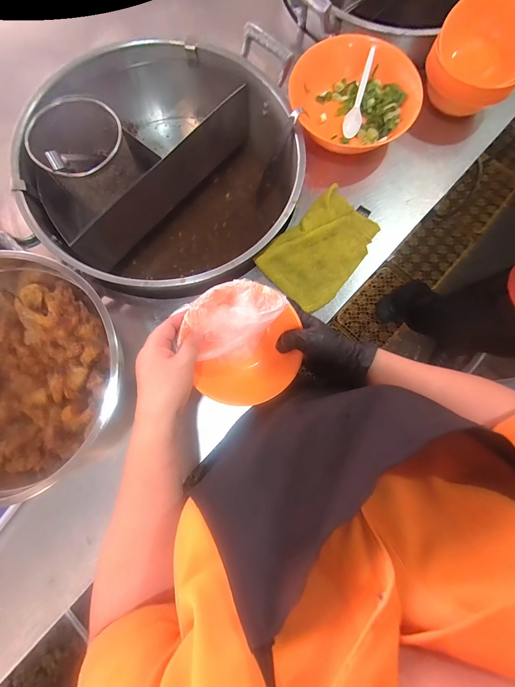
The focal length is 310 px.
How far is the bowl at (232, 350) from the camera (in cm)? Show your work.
Edges: (239, 279), (239, 406)
Actual size ≈ 16.2 cm
Size in the image = 406 − 279 = 127 px
Distance from the camera = focal length × actual size / size in the image = 310 × 16.2 / 127 = 39.5 cm
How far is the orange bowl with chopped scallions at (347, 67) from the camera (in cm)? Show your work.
Edges: (288, 93), (423, 93)
Actual size ≈ 24.0 cm
Size in the image = 423 − 288 = 135 px
Distance from the camera = focal length × actual size / size in the image = 310 × 24.0 / 135 = 55.1 cm
